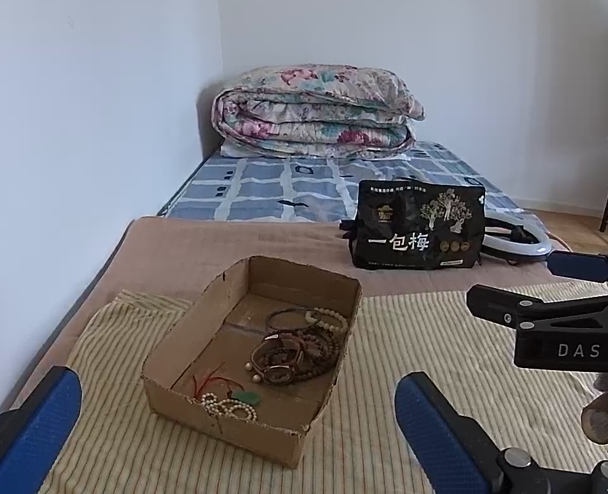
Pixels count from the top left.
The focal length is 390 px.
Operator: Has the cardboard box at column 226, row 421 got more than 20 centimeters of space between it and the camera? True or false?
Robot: True.
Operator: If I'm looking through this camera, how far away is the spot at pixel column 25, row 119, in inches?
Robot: 15.0 inches.
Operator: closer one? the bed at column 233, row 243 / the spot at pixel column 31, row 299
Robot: The spot at pixel column 31, row 299.
